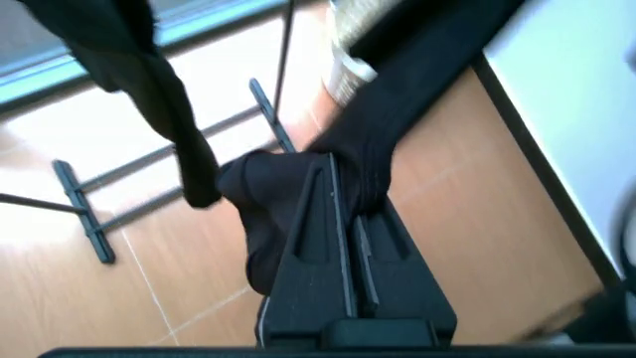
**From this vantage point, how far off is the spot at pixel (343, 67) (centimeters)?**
Around 108cm.

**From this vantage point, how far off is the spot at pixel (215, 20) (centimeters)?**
Around 127cm.

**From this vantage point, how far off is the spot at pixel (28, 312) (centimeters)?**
Around 101cm.

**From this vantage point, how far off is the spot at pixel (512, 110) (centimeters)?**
Around 140cm.

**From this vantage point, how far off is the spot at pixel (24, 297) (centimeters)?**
Around 102cm.

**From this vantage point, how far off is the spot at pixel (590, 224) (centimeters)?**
Around 128cm.

